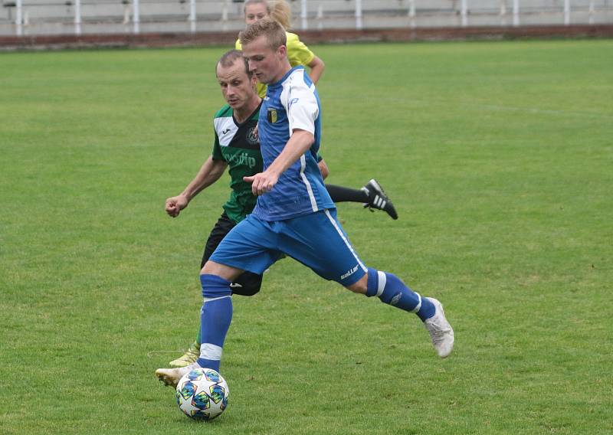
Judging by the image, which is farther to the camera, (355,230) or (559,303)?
(355,230)

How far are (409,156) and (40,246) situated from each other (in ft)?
38.0

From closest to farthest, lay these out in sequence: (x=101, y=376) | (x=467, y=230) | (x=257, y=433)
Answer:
(x=257, y=433), (x=101, y=376), (x=467, y=230)

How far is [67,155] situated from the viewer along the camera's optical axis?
30937 millimetres

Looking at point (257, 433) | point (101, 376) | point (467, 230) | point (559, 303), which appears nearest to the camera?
point (257, 433)

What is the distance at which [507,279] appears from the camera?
17.0 meters

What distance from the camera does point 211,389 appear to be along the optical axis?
10.6m

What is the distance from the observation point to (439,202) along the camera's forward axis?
78.0 feet

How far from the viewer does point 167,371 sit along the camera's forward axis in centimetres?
1123

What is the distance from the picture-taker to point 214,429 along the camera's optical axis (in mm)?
10422

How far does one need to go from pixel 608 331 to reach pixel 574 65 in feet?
161

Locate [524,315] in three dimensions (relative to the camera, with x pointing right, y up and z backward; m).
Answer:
(1.48, -0.67, -14.75)

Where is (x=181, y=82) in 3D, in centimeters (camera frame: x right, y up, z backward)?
(-319, 344, -5519)

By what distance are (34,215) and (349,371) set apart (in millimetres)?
10495

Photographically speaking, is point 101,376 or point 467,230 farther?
point 467,230

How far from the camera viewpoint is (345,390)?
11656mm

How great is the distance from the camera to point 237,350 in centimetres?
1323

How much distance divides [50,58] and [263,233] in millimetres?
66222

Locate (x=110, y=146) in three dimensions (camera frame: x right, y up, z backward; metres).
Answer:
(-2.95, 1.07, -32.72)

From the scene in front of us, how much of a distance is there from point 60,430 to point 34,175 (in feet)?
56.7

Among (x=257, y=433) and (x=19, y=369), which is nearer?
(x=257, y=433)

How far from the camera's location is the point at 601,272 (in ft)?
57.0

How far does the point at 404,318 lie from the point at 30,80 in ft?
142
